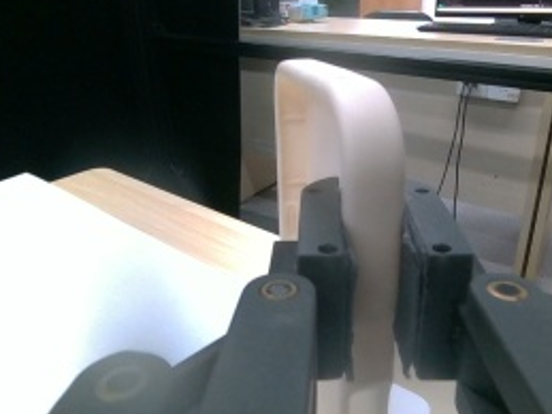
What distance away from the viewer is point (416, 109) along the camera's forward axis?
1.366 m

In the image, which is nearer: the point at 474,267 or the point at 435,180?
the point at 474,267

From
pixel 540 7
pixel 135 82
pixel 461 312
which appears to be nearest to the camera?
pixel 461 312

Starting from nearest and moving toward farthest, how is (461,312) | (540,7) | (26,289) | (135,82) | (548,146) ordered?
1. (461,312)
2. (26,289)
3. (548,146)
4. (540,7)
5. (135,82)

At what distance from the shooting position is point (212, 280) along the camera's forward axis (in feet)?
1.331

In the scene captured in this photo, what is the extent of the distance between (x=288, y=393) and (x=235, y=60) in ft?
4.439

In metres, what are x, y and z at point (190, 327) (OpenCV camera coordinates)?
(-0.062, 0.089, 0.356)

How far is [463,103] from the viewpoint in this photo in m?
1.254

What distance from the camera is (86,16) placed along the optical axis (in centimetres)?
148.3

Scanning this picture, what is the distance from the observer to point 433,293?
7.5cm

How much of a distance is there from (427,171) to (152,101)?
927 millimetres

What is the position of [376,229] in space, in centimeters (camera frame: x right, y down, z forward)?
(1.9, 0.4, 8.6)

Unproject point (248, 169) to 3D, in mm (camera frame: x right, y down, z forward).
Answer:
(-106, -153, 1899)

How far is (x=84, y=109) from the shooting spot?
5.118ft

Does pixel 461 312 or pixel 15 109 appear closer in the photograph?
pixel 461 312

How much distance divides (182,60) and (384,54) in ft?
2.339

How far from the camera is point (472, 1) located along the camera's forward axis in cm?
148.0

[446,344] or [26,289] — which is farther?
[26,289]

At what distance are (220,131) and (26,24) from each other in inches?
24.26

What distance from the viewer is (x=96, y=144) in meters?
1.625

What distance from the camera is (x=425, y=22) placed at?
1.625m

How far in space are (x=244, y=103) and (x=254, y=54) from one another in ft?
1.696

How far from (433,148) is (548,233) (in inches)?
16.45
